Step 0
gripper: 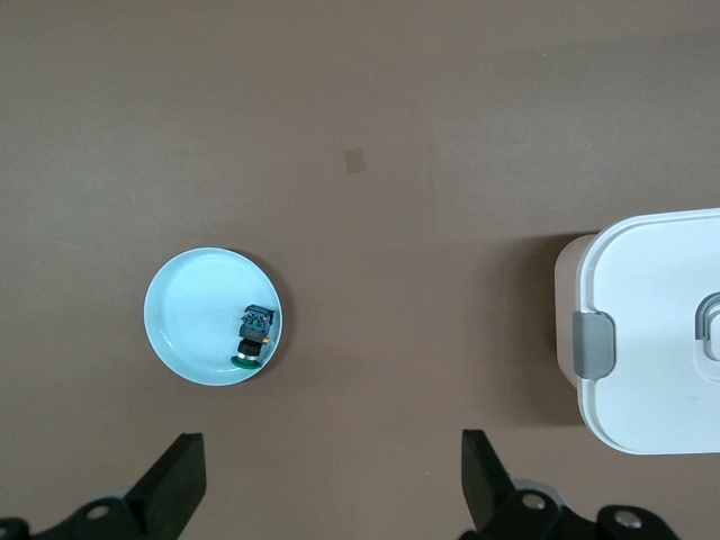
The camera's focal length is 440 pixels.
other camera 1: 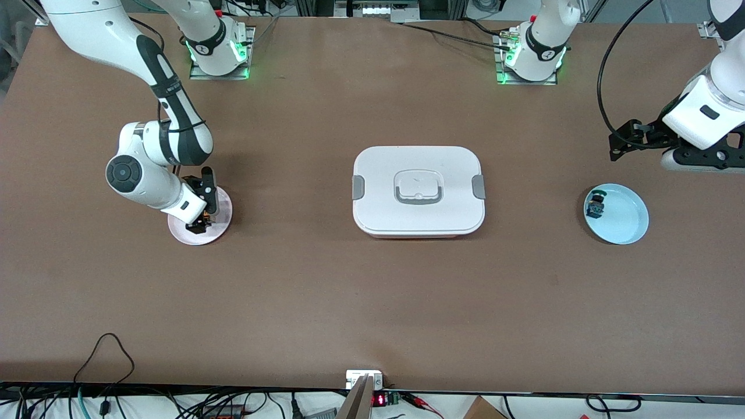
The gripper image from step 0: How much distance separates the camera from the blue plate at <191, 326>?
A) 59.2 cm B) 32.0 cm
A)
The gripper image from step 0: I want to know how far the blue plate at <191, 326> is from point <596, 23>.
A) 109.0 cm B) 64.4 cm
B)
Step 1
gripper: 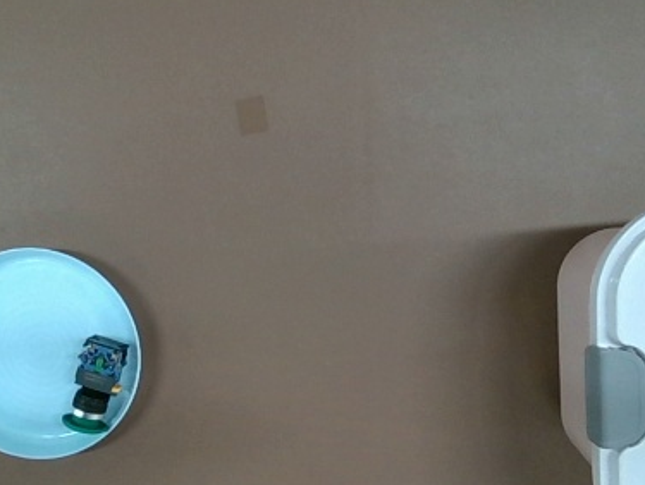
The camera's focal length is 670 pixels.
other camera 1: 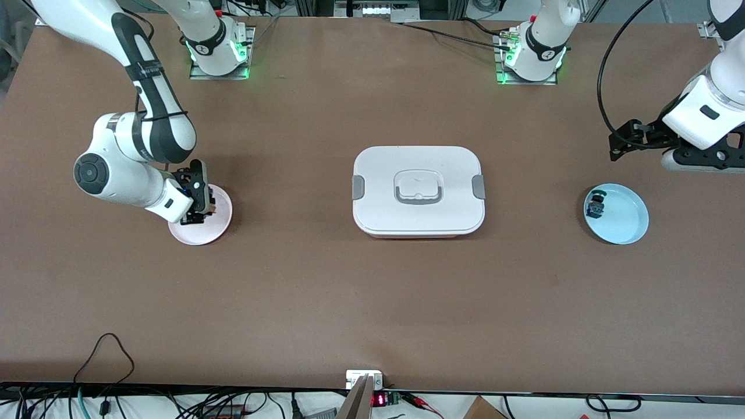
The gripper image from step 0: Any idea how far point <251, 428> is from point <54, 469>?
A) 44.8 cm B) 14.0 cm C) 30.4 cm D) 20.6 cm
C)
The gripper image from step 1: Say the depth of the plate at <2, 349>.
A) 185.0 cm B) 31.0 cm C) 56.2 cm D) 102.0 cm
C)
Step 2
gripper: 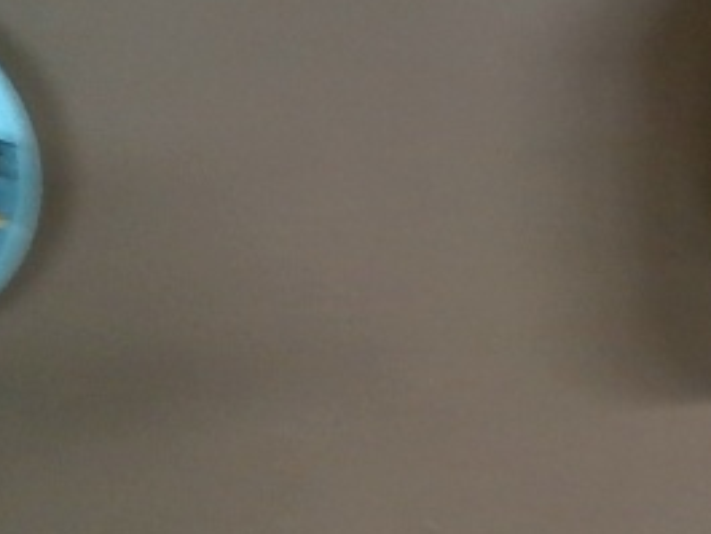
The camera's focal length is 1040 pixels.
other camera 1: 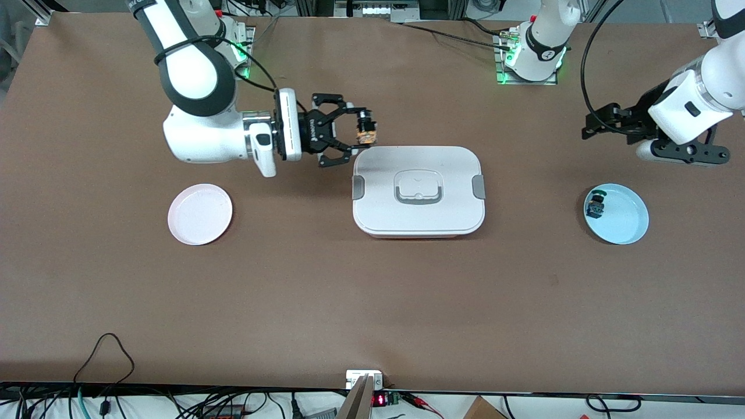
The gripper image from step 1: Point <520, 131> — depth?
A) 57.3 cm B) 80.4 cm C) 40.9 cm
A)
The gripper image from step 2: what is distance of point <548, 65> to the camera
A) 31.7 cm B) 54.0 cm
B)
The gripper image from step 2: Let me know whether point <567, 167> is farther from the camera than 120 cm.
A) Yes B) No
B)
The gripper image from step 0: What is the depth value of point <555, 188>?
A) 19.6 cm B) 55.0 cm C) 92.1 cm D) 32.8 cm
B)
